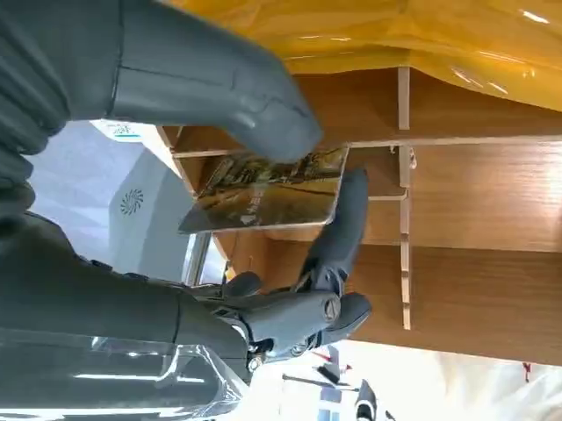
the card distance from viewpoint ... 118mm
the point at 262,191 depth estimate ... 118mm
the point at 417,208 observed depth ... 198mm
